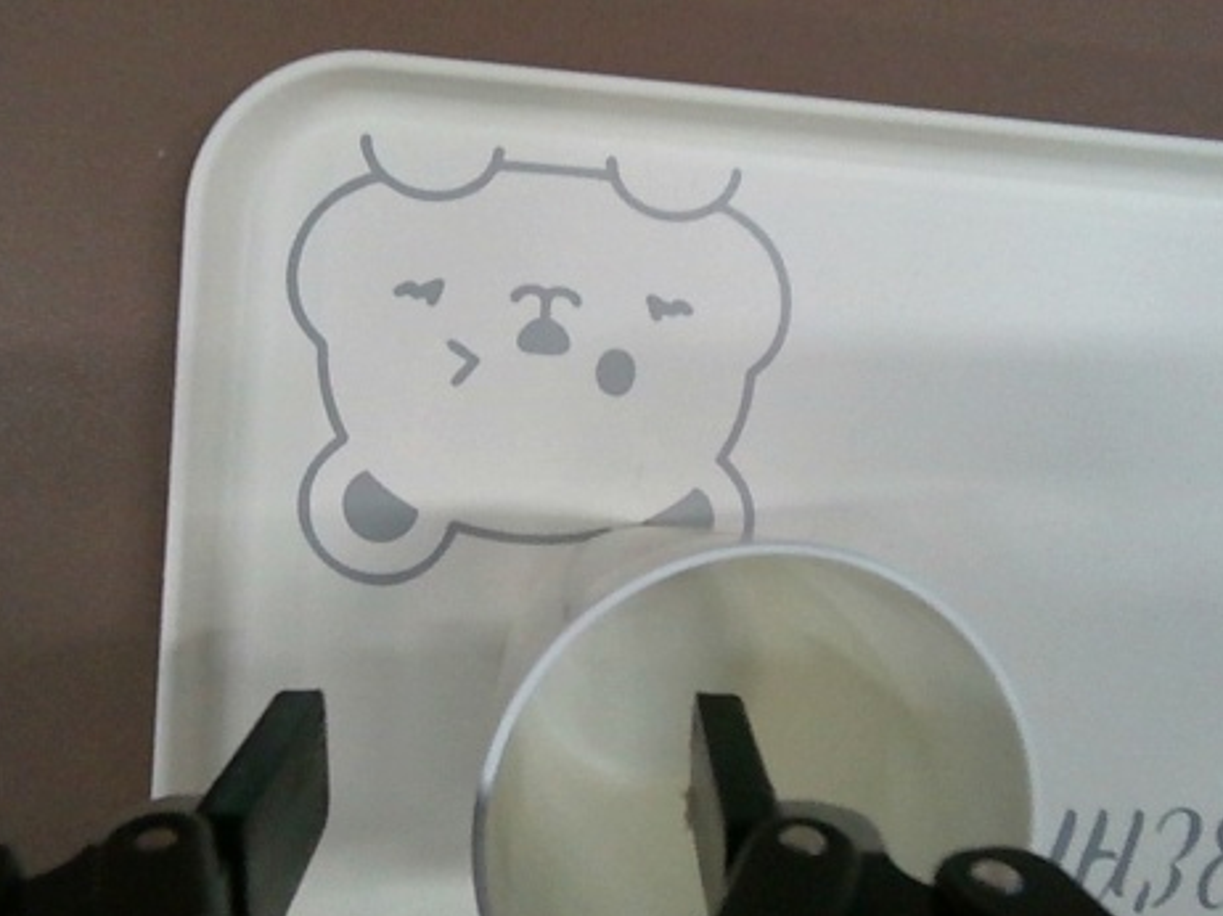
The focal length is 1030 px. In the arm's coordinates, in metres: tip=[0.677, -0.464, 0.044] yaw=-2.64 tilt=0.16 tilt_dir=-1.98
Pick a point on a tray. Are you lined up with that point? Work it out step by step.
Tray: at (1081, 377)
Going straight down, the gripper lands at: (505, 778)
Offset right in the picture ≈ 0.132 m
Offset up in the picture ≈ 0.063 m
Picture right, in the arm's axes = (cos(yaw), sin(yaw)) = (cos(-2.64), sin(-2.64)) = (-0.877, -0.481)
Picture up, in the arm's axes = (-sin(yaw), cos(yaw)) = (0.481, -0.877)
Move = offset right × picture right + offset up × picture up = 0.132 × (-0.877, -0.481) + 0.063 × (0.481, -0.877) = (-0.085, -0.119) m
New position = tip + move = (0.677, -0.464) + (-0.085, -0.119) = (0.592, -0.583) m
Distance to move = √((-0.085)² + (-0.119)²) = 0.146 m
Lined up (within 0.02 m)? 0.146 ≥ 0.02, so no
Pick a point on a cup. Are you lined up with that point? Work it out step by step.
Cup: at (882, 710)
Going straight down, the gripper lands at: (505, 778)
Offset right in the picture ≈ 0.070 m
Offset up in the picture ≈ 0.003 m
Picture right, in the arm's axes = (cos(yaw), sin(yaw)) = (cos(-2.64), sin(-2.64)) = (-0.877, -0.481)
Picture up, in the arm's axes = (-sin(yaw), cos(yaw)) = (0.481, -0.877)
Move = offset right × picture right + offset up × picture up = 0.070 × (-0.877, -0.481) + 0.003 × (0.481, -0.877) = (-0.060, -0.036) m
New position = tip + move = (0.677, -0.464) + (-0.060, -0.036) = (0.617, -0.500) m
Distance to move = √((-0.060)² + (-0.036)²) = 0.070 m
Lined up (within 0.02 m)? 0.070 ≥ 0.02, so no
